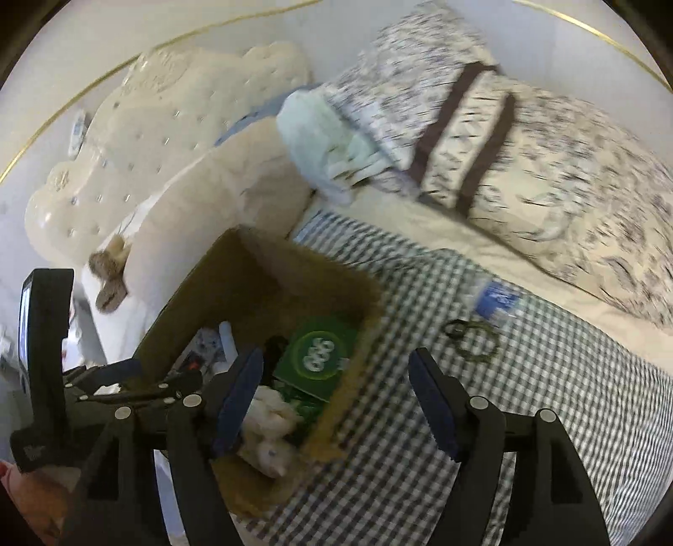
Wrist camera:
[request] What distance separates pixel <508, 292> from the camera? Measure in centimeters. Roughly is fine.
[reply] 32 cm
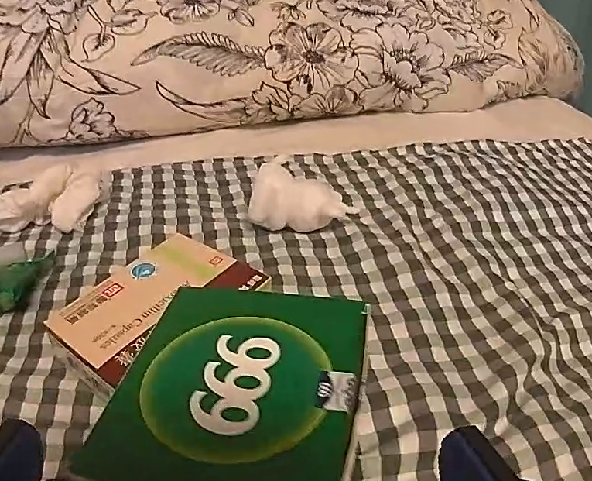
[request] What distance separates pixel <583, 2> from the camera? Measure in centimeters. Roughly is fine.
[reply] 124 cm
